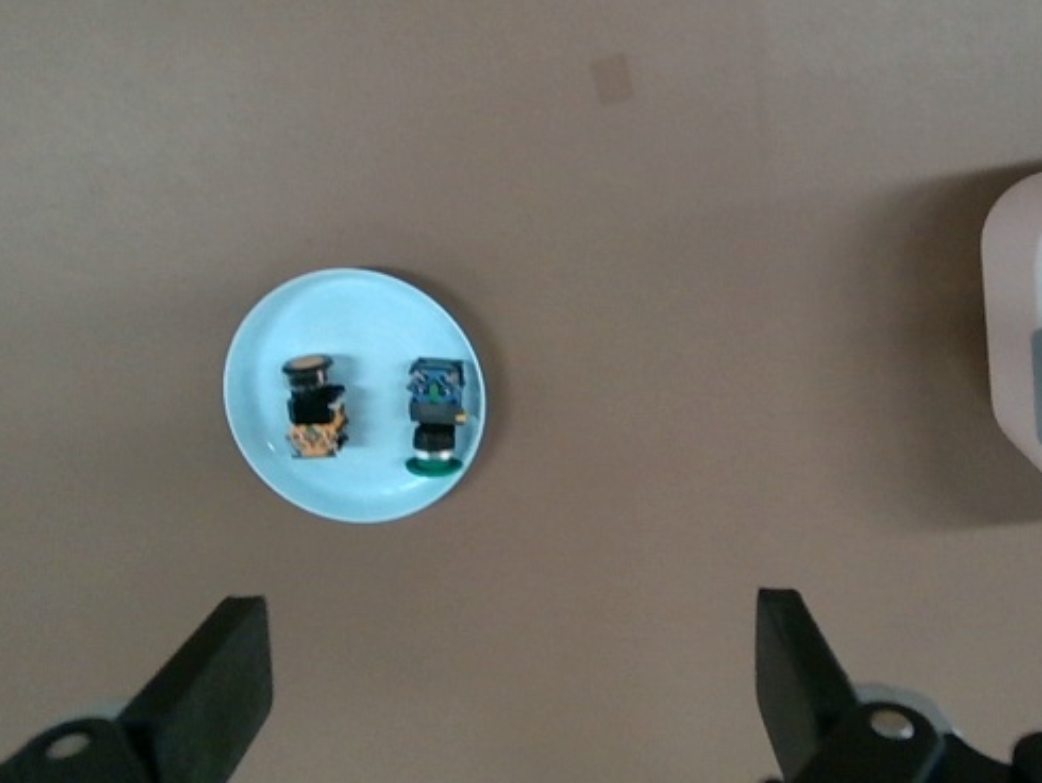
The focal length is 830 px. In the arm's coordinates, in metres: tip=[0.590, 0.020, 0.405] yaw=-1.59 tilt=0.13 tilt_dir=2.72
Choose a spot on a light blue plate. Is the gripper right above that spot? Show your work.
Light blue plate: at (362, 318)
Where the gripper would land: (585, 262)
Gap right in the image ≈ -0.157 m
Gap up in the image ≈ -0.037 m
Image right, in the arm's axes = (cos(yaw), sin(yaw)) = (cos(-1.59), sin(-1.59)) = (-0.019, -1.000)
Image up, in the arm's axes = (-sin(yaw), cos(yaw)) = (1.000, -0.019)
Move = gap right × image right + gap up × image up = -0.157 × (-0.019, -1.000) + (-0.037) × (1.000, -0.019) = (-0.034, 0.158) m
Goal = tip + move = (0.590, 0.020) + (-0.034, 0.158) = (0.556, 0.178) m
Length of the move = √((-0.034)² + 0.158²) = 0.162 m
Lined up (within 0.02 m)? 0.162 ≥ 0.02, so no
